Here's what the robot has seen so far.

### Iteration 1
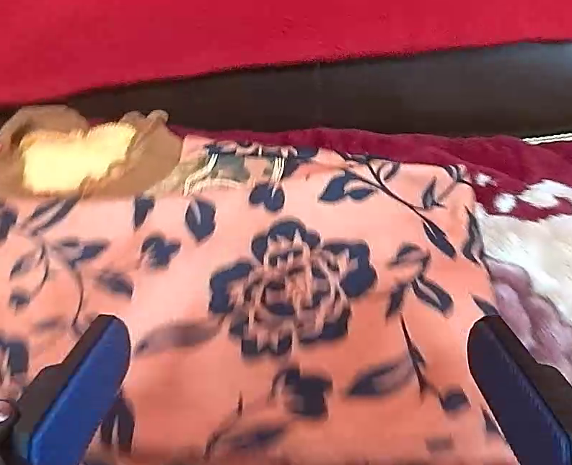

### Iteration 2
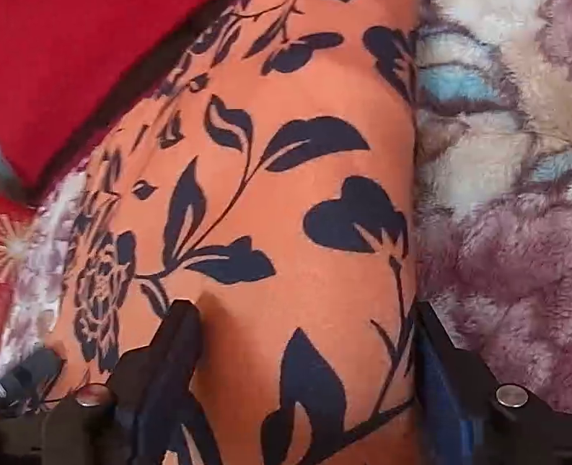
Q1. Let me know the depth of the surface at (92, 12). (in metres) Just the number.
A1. 0.464

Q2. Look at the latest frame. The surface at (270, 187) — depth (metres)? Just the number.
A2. 0.125

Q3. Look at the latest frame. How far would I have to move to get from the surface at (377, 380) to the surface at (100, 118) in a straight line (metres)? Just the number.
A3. 0.581

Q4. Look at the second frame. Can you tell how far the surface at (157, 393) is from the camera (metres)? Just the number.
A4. 0.087

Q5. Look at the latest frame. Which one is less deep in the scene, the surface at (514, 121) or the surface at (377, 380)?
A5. surface at (377, 380)

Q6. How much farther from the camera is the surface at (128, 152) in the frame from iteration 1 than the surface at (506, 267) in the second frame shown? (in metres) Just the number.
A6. 0.138

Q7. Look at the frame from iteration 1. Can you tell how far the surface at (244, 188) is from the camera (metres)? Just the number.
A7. 0.236

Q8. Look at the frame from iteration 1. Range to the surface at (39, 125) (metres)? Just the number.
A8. 0.274

